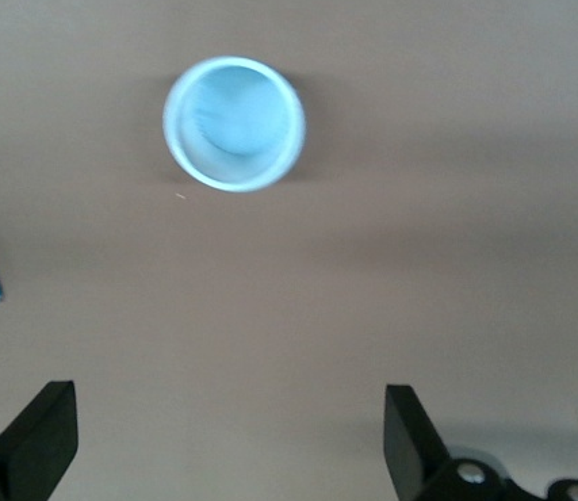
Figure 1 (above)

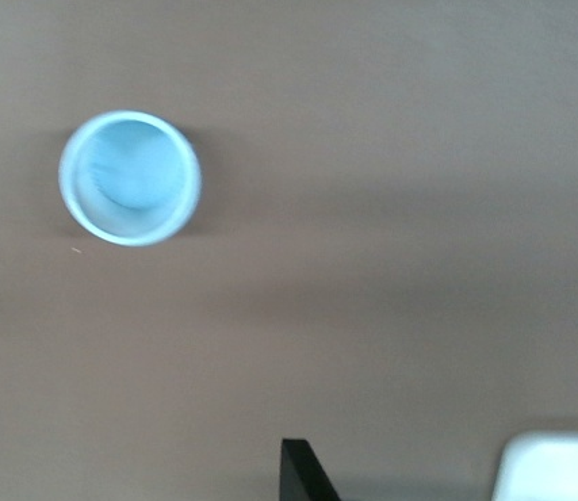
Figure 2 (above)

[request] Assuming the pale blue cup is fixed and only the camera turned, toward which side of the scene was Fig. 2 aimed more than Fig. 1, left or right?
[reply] right
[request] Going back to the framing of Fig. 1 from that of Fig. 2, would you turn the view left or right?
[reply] left
